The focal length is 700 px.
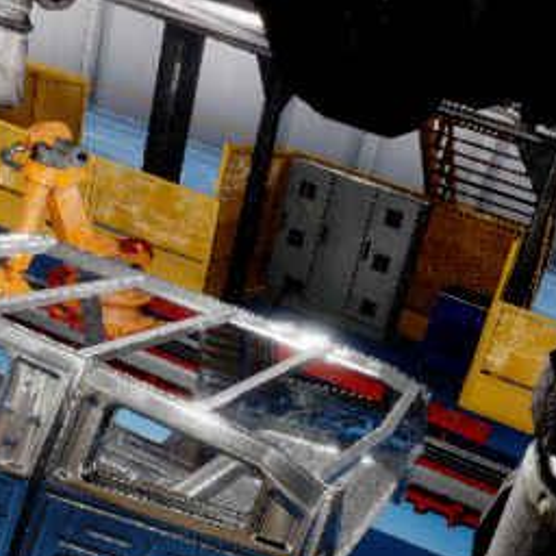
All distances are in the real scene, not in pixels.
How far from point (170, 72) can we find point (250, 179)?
7.27 ft

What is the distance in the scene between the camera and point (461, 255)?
10547 millimetres

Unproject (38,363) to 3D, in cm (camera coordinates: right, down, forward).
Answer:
(-100, 40, 326)

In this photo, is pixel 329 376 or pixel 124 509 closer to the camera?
pixel 124 509

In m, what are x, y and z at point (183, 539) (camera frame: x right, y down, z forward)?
(-0.37, 1.07, 2.85)

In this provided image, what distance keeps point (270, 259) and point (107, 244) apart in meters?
4.28

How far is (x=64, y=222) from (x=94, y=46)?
83.1 feet

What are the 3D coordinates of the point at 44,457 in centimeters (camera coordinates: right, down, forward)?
(-97, 79, 320)

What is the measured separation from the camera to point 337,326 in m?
10.9

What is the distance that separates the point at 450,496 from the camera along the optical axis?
5.84m

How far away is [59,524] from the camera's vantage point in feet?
10.3

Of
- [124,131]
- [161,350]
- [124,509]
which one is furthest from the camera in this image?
[124,131]

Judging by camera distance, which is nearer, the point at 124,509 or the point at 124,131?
the point at 124,509

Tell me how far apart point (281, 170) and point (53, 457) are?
8.67 m

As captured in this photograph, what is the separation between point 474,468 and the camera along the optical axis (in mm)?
6507

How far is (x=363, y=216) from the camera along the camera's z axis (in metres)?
10.5

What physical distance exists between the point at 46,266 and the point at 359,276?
428cm

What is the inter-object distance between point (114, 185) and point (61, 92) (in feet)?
9.39

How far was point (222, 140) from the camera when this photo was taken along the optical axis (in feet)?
94.0

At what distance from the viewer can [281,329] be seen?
4316mm

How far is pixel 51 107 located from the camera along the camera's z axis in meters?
12.7

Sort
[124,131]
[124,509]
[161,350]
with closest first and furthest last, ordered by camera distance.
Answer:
[124,509]
[161,350]
[124,131]
